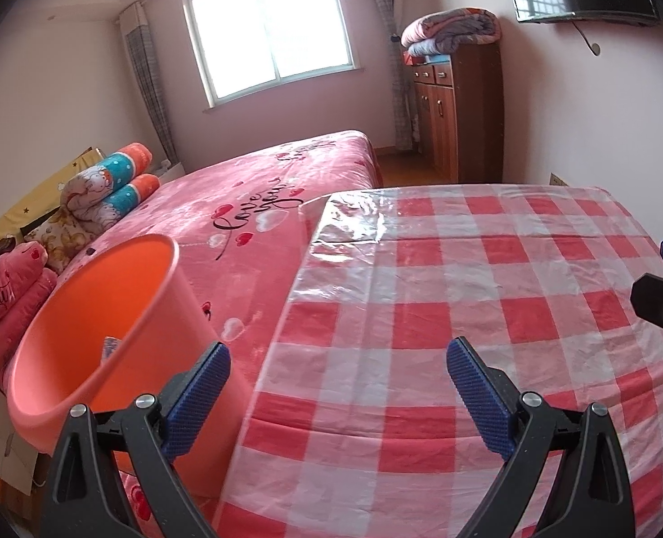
Q1. Give a pixel on the bed, and its distance along the optical axis in centimetres.
A1. column 252, row 197, 85.9 centimetres

